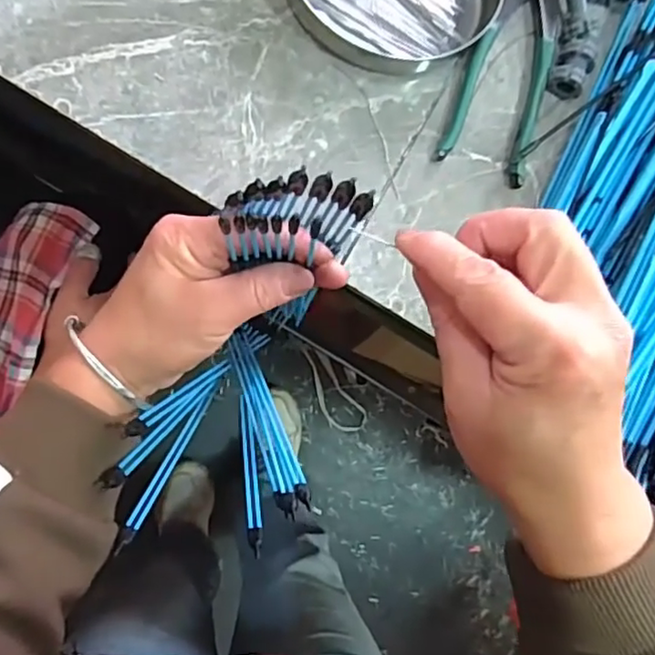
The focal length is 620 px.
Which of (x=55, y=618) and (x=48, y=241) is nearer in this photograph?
(x=55, y=618)

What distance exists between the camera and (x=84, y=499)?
276mm

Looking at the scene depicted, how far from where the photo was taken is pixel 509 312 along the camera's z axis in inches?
8.12

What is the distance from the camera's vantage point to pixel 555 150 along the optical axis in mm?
425

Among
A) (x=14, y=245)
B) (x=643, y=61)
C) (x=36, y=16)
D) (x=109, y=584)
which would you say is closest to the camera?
(x=36, y=16)

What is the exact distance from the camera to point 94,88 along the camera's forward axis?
36.6 cm

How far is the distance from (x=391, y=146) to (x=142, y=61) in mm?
161

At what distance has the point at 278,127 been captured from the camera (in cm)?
38.8

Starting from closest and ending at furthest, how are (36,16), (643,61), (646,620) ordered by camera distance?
1. (646,620)
2. (36,16)
3. (643,61)

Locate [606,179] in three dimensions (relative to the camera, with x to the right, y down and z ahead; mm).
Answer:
(171, -90, 404)

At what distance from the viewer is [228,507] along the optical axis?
1148mm

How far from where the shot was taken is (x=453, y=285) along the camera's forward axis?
21.7 centimetres

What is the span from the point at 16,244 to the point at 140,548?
43.5 centimetres

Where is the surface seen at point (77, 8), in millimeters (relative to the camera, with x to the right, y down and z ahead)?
(-150, -189, 367)

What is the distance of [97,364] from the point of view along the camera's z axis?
277mm

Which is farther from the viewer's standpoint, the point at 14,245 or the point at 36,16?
the point at 14,245

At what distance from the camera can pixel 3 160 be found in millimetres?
1033

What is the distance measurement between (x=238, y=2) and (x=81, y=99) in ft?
0.373

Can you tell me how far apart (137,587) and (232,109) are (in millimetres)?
550

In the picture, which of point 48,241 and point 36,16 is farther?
point 48,241

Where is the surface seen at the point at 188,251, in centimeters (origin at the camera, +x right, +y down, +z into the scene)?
(-6.4, -3.4, 27.5)

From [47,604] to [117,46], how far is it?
0.311 metres

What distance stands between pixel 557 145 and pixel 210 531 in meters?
0.929
